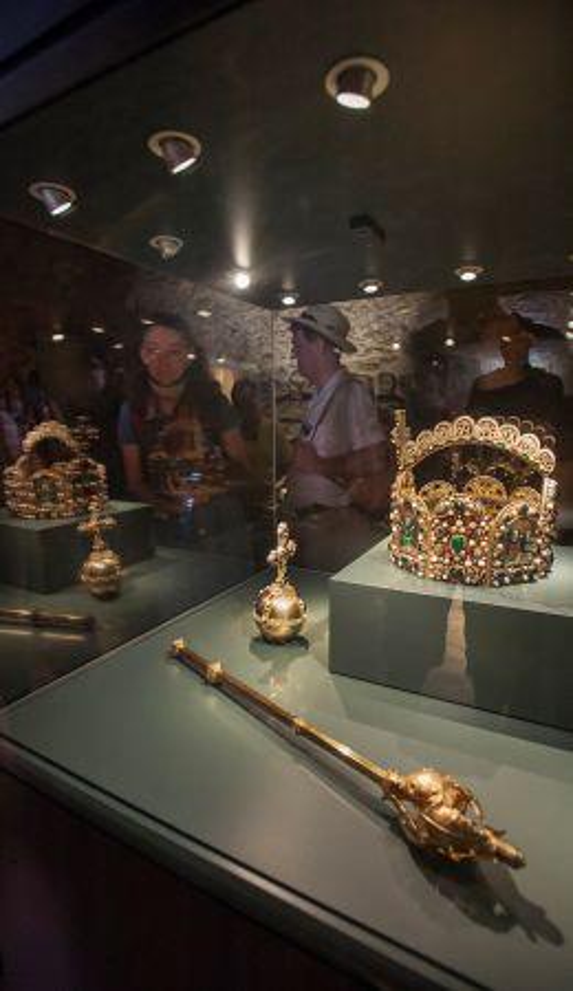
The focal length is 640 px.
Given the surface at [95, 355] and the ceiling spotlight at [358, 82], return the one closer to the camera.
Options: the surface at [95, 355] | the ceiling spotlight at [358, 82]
the ceiling spotlight at [358, 82]
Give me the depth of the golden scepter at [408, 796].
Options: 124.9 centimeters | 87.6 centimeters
87.6 centimeters
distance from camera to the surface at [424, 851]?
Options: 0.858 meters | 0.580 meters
0.858 meters
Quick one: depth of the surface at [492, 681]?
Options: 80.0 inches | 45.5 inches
45.5 inches
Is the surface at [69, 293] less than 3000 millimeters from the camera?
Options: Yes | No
Yes
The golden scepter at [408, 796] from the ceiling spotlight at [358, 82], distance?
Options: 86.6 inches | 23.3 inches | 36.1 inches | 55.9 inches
36.1 inches
